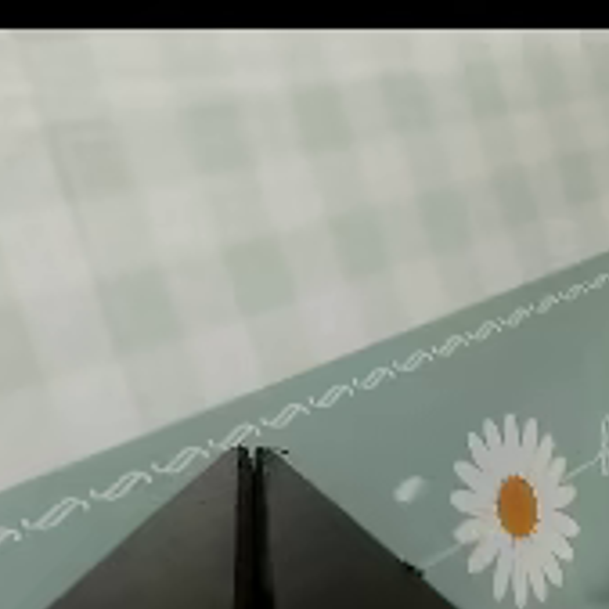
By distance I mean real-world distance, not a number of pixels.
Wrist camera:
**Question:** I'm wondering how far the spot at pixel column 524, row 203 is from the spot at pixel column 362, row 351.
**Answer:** approx. 19.2 centimetres

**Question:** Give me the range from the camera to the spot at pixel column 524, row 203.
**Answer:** approx. 62.2 centimetres

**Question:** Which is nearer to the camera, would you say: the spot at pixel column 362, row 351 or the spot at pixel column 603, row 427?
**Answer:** the spot at pixel column 362, row 351

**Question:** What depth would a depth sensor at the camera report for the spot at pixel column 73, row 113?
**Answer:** approx. 42.9 centimetres

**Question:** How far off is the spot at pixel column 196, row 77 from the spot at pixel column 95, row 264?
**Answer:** approx. 12.6 centimetres

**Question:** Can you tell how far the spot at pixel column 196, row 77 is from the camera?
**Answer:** approx. 47.6 centimetres

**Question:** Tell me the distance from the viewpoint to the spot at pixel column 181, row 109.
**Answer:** approx. 46.7 centimetres

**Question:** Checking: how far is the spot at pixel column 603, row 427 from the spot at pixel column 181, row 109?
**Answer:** approx. 37.7 centimetres

